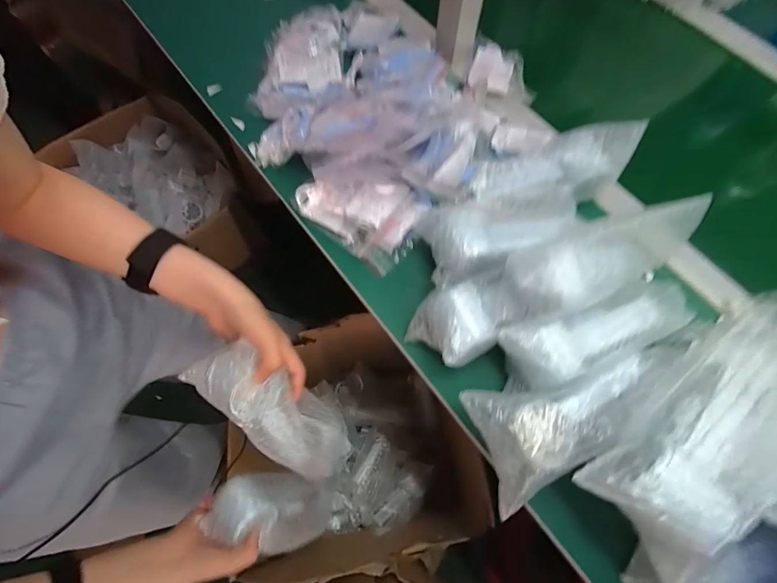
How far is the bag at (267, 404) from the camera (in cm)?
39.4
